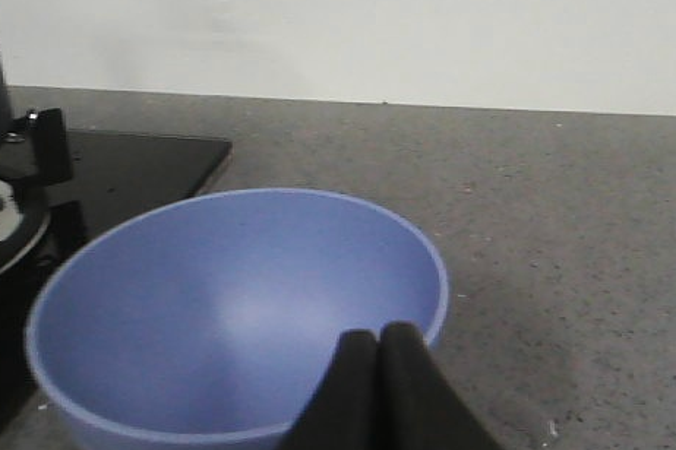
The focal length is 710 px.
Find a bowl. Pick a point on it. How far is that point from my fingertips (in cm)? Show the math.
Where the fingertips would meet: pixel (385, 379), depth ≈ 11.7 cm
Bowl: pixel (182, 338), depth ≈ 31.0 cm
Forward = object depth − fingertip depth = 31.0 − 11.7 = 19.3 cm
Right of the fingertips ≈ -8.7 cm
Down from the fingertips ≈ 3.4 cm
Total distance = √(forward² + right² + down²) = √(19.3² + (-8.7)² + 3.4²) = 21.4 cm
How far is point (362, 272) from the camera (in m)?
0.317
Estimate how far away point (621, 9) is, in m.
0.569
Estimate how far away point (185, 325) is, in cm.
31.3
